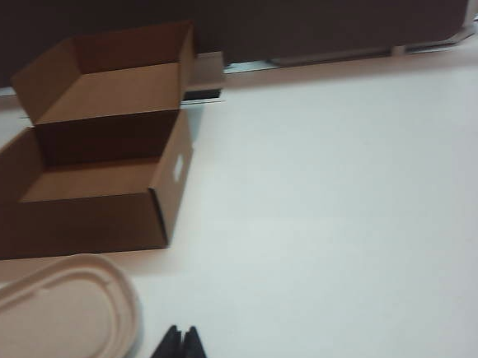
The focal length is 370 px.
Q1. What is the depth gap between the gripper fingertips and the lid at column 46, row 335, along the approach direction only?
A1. 4.6 inches

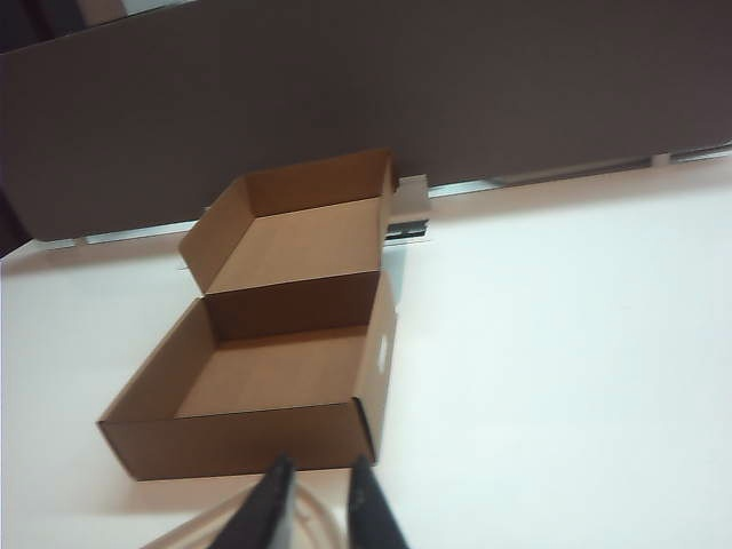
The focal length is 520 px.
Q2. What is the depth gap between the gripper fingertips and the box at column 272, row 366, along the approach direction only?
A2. 12.8 inches

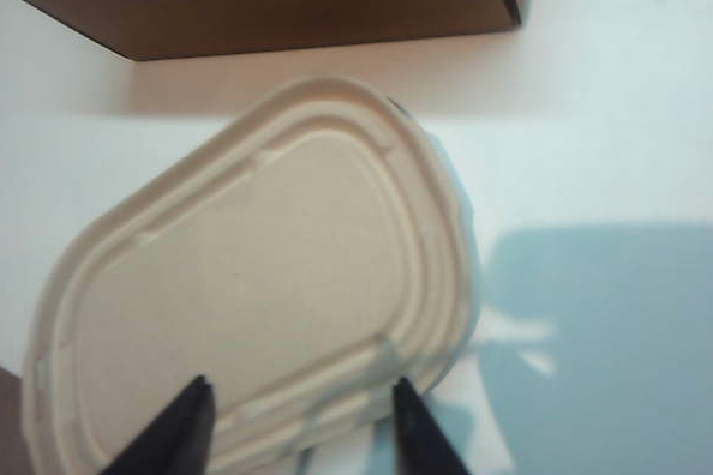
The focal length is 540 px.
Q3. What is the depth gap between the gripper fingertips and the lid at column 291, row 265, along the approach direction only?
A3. 3.9 inches

